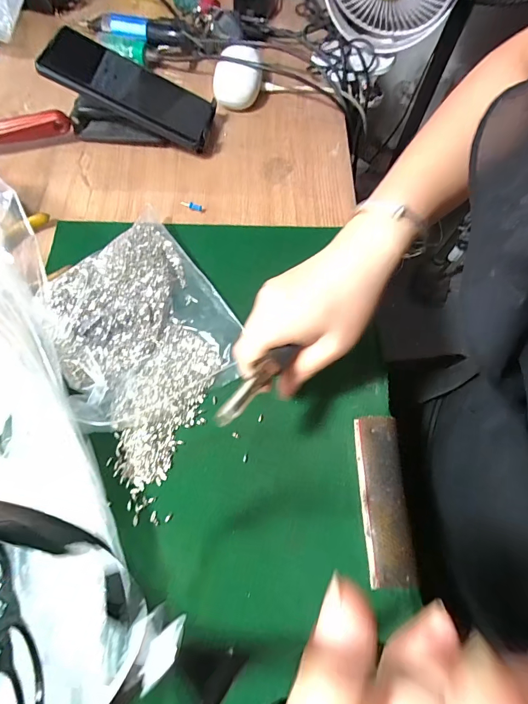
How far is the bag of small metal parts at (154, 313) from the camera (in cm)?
31.4
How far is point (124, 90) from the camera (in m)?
0.385
